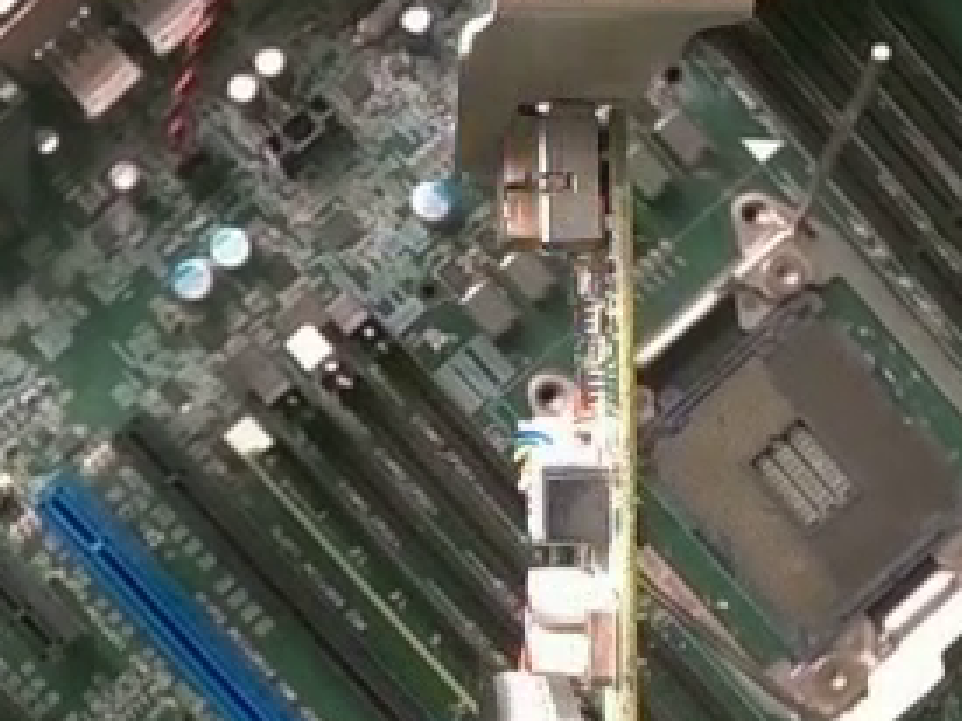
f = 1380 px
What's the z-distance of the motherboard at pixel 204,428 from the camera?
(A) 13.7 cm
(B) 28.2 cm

(B) 28.2 cm

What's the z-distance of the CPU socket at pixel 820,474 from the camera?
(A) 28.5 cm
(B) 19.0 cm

(A) 28.5 cm

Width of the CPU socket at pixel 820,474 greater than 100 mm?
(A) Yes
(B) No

(B) No

